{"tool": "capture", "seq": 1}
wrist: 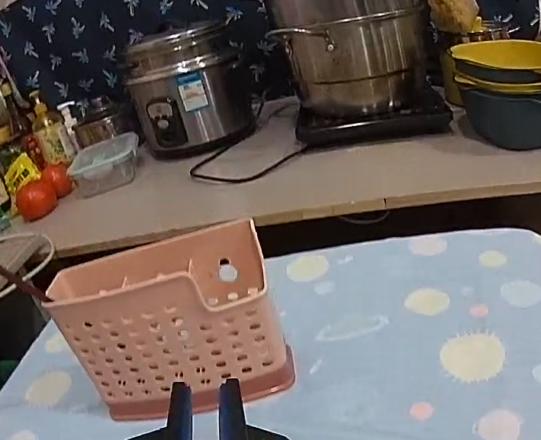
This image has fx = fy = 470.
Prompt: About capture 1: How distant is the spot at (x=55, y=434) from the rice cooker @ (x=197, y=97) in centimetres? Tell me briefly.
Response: Approximately 68.5 cm.

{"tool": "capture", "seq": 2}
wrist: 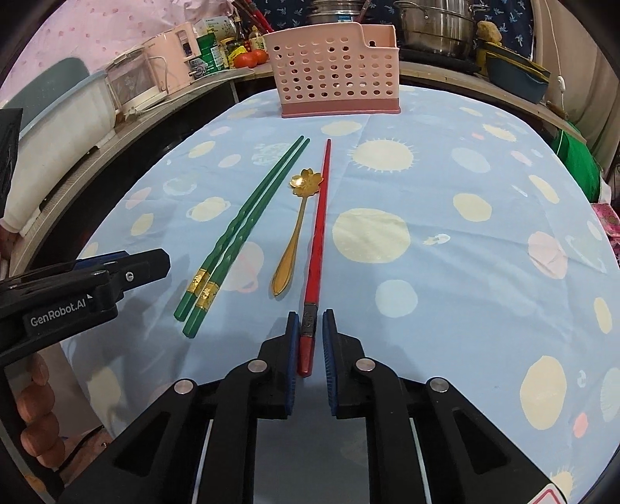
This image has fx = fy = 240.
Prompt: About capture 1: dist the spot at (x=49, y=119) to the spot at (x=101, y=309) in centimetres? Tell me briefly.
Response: About 90.9 cm apart.

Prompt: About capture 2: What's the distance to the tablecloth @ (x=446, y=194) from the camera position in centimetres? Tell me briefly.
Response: The camera is 17.3 cm from the tablecloth @ (x=446, y=194).

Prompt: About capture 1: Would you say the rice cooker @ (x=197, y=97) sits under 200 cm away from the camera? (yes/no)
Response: Yes

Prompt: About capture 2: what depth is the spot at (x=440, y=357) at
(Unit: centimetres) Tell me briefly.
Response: Its depth is about 10.4 cm.

